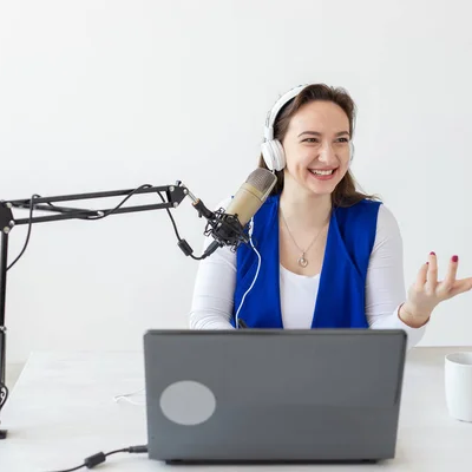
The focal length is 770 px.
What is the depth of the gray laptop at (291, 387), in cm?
117.3
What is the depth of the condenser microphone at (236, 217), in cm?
145.1
